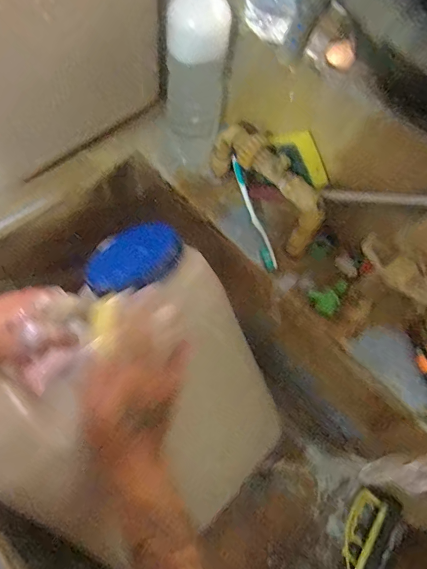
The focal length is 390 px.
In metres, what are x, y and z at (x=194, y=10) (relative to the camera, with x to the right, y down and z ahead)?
(-0.021, -0.303, 0.426)

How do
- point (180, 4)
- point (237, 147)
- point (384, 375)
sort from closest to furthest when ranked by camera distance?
point (180, 4) < point (237, 147) < point (384, 375)

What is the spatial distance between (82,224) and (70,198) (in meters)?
0.047

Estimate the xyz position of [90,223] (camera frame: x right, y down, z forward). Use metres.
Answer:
(-0.200, -0.099, 0.626)

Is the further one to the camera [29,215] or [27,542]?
[29,215]

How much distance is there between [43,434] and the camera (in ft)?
1.226

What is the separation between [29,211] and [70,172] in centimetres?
8.6

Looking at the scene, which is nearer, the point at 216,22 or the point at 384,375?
the point at 216,22

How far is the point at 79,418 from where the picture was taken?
0.373 metres

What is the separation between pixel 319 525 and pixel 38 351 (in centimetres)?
56.4

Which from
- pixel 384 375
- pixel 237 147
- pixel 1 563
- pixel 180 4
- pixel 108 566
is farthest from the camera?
pixel 384 375

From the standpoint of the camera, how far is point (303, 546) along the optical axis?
666mm

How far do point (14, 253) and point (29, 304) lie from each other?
21.8cm

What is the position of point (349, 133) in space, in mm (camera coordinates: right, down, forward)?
(158, -178, 463)

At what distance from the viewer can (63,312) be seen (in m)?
0.416

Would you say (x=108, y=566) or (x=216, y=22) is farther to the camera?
(x=216, y=22)

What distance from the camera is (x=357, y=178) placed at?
48.7 cm

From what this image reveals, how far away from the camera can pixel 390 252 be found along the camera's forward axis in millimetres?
361

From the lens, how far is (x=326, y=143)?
487 millimetres

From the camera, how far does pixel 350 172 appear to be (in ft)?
1.605

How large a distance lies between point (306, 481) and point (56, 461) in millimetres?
483

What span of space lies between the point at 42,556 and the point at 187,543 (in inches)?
6.19

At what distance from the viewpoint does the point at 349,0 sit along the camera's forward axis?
0.876 ft
